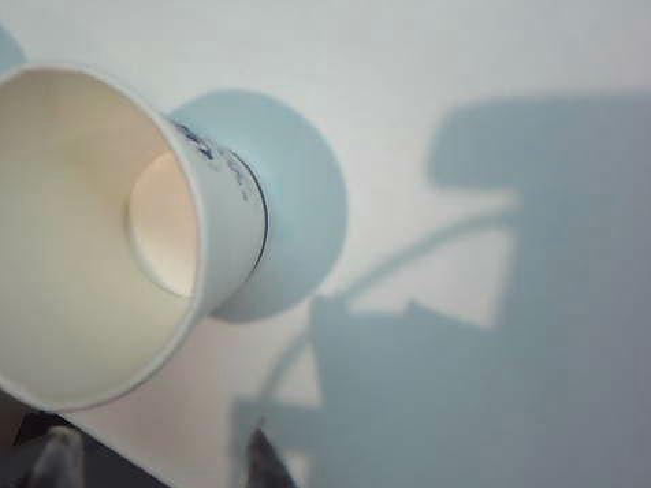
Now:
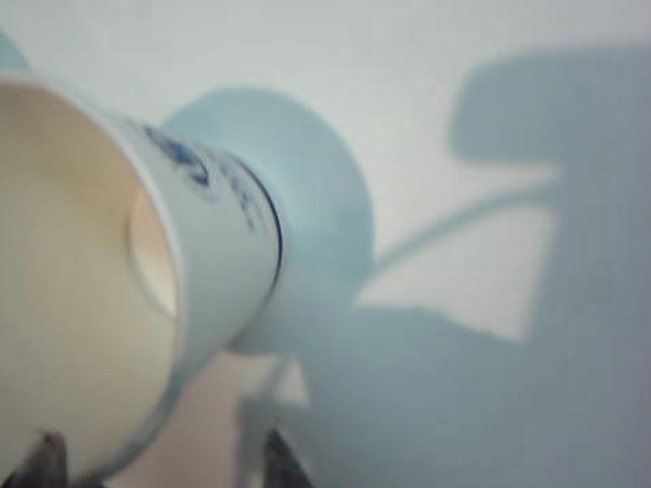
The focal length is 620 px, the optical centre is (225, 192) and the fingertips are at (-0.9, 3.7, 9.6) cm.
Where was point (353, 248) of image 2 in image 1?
[330, 238]
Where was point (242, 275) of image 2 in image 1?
[239, 258]
